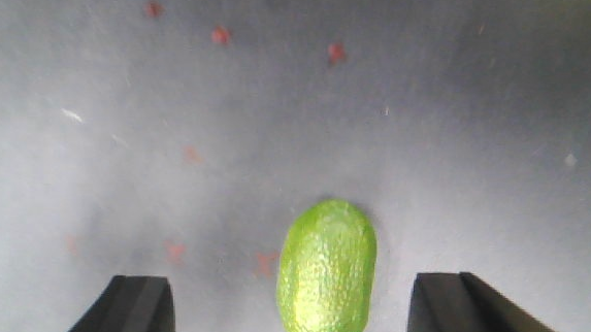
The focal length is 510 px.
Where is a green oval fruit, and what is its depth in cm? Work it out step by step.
Pixel: (328, 255)
Edge pixels: (279, 274), (371, 286)
Span in pixels = sqrt((371 - 279)^2 + (286 - 274)^2) = 93 px
Real span: about 4.7 cm
Distance from the camera = focal length * real span / span in pixels = 510 * 4.7 / 93 = 25.8 cm
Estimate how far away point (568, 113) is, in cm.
29.7
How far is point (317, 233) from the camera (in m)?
0.257
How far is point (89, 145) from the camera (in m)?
0.320
